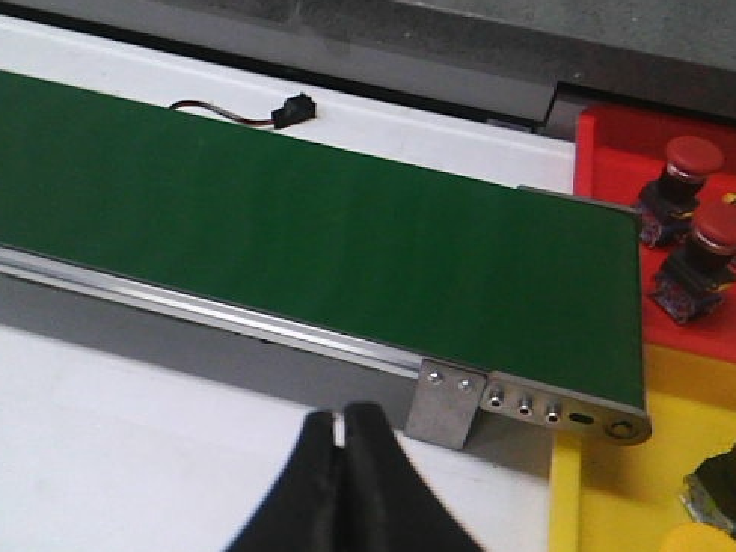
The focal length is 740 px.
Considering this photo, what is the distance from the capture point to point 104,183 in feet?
1.44

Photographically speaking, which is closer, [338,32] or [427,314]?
[427,314]

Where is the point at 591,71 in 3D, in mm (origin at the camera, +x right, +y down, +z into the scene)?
(176, -161, 588)

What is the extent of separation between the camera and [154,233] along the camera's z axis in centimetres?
41.4

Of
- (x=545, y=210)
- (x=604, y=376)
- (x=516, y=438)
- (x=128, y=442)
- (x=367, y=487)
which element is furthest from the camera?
(x=545, y=210)

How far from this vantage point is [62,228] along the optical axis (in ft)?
1.34

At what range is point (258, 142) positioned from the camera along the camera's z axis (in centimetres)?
48.0

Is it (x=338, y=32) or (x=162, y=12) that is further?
(x=162, y=12)

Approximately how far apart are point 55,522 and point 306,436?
32.1cm

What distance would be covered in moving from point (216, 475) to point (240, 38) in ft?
1.40

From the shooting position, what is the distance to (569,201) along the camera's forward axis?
0.47 meters

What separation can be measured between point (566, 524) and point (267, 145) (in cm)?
28.6

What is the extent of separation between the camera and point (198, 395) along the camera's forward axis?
1.404 ft

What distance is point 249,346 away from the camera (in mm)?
455

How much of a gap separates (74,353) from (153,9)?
14.84 inches

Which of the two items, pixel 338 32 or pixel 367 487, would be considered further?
pixel 338 32

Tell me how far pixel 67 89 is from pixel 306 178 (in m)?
0.18

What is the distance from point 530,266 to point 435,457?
12.1 centimetres

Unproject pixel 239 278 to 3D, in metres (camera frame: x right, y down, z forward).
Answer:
(-0.070, 0.001, 0.397)

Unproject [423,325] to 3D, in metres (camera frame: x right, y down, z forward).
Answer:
(0.029, 0.026, 0.388)

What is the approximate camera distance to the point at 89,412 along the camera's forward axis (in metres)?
0.41

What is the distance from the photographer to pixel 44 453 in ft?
1.29

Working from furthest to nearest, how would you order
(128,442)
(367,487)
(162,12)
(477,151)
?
(162,12)
(477,151)
(128,442)
(367,487)
